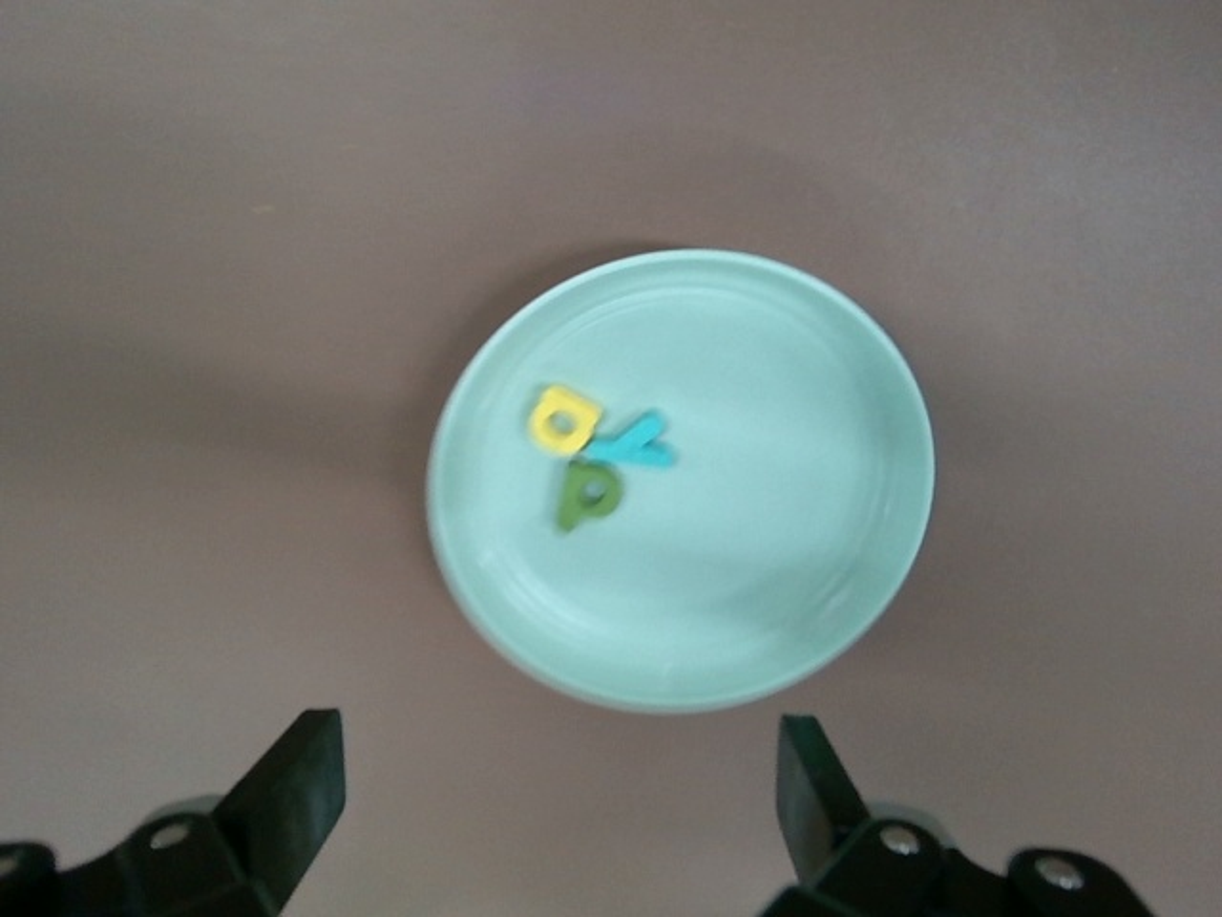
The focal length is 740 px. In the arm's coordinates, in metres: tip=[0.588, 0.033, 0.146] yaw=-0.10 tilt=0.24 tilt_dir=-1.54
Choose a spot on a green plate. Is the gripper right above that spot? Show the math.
Green plate: pixel (739, 562)
Where the gripper would land: (572, 478)
Error right in the picture ≈ 0.073 m
Error up in the picture ≈ -0.044 m
Picture right, in the arm's axes = (cos(yaw), sin(yaw)) = (cos(-0.10), sin(-0.10)) = (0.995, -0.100)
Picture up, in the arm's axes = (-sin(yaw), cos(yaw)) = (0.100, 0.995)
Move = error right × picture right + error up × picture up = 0.073 × (0.995, -0.100) + (-0.044) × (0.100, 0.995) = (0.068, -0.051) m
Target = tip + move = (0.588, 0.033) + (0.068, -0.051) = (0.656, -0.018) m
Length of the move = √(0.068² + (-0.051)²) = 0.085 m
Lined up (within 0.02 m)? 0.085 ≥ 0.02, so no
